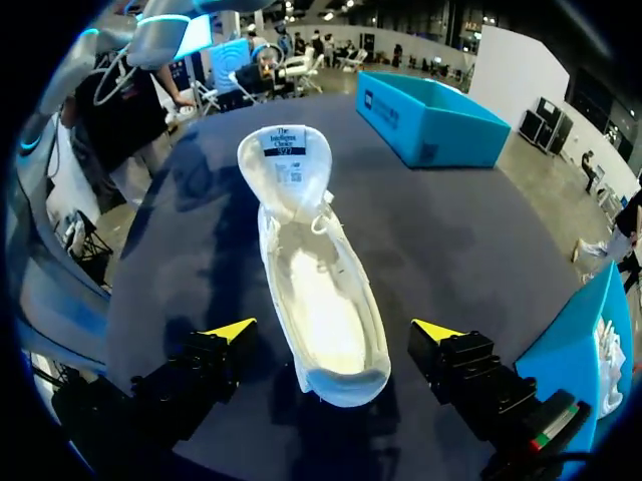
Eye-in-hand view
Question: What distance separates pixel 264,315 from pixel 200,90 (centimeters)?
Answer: 426.4 cm

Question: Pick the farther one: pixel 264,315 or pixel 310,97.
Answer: pixel 310,97

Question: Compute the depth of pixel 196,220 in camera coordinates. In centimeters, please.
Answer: 31.7 cm

